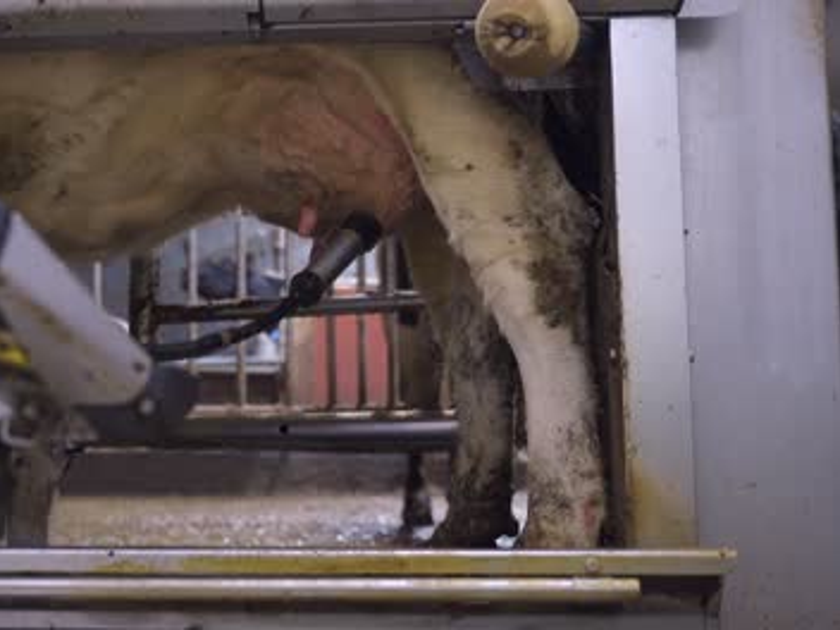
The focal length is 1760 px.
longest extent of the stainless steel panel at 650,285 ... 3 ft
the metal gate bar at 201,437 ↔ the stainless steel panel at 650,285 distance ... 5 ft
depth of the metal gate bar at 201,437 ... 14 ft
